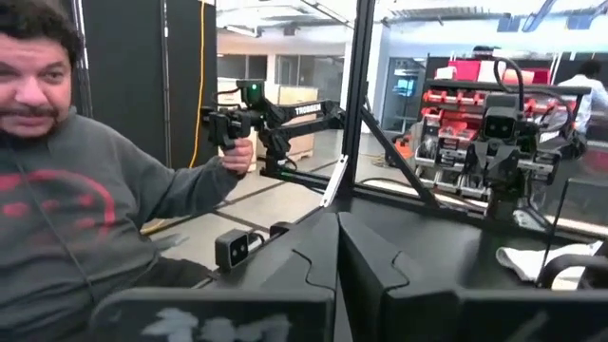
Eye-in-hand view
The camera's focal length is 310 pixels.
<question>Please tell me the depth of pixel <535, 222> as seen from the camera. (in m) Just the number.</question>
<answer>0.644</answer>
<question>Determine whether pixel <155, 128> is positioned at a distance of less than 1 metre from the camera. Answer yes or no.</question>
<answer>No.</answer>
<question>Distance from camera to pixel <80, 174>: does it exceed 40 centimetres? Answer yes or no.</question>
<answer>Yes.</answer>
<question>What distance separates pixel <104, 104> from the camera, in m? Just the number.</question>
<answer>1.938</answer>
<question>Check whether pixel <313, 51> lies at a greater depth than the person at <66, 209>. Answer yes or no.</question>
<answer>Yes.</answer>
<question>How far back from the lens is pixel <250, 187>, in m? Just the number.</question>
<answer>3.372</answer>
